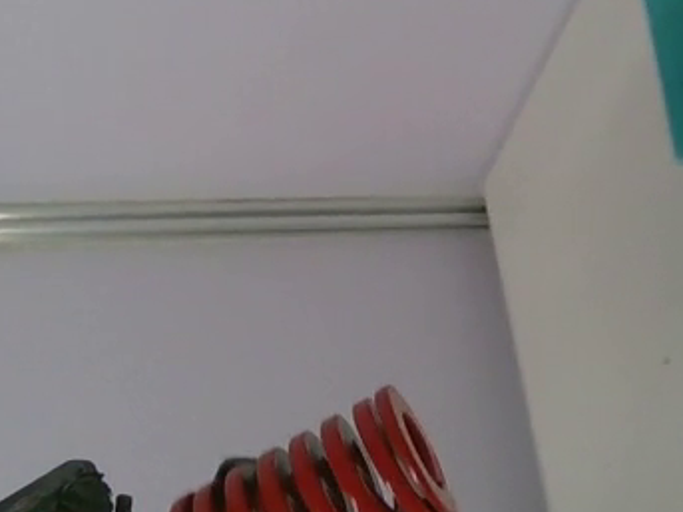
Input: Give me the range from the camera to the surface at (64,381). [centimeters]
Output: 74.1
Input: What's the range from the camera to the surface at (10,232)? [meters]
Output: 0.797
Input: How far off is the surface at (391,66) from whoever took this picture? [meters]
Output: 0.663
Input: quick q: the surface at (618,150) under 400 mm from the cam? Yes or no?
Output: no
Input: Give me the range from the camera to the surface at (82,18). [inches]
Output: 22.9
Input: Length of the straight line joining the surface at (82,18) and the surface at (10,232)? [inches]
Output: 11.6
